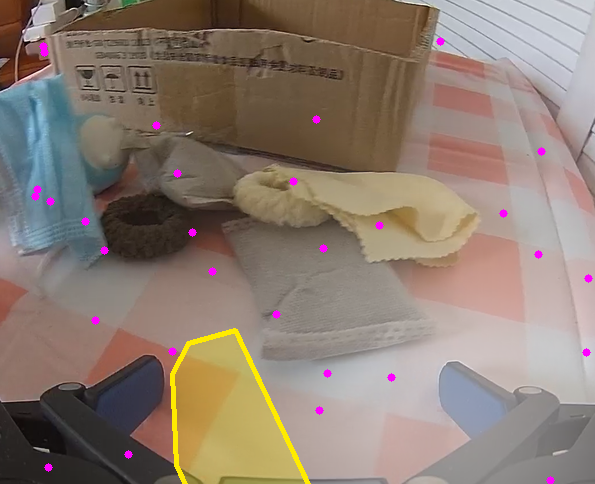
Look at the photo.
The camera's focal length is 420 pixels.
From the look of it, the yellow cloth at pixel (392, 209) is 7.3 in from the camera.
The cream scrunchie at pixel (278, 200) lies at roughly 7.0 in from the camera.
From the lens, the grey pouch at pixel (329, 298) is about 6.2 in away.
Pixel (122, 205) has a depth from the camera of 8.0 in.
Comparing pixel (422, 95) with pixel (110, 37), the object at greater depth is pixel (422, 95).
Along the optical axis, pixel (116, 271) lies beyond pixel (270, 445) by 2.2 in.
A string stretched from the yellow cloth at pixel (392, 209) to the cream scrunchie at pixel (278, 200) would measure 2.0 in.
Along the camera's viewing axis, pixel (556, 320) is 6.7 in out.
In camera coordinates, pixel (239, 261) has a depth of 7.7 in.
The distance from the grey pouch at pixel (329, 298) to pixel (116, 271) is 4.0 in.
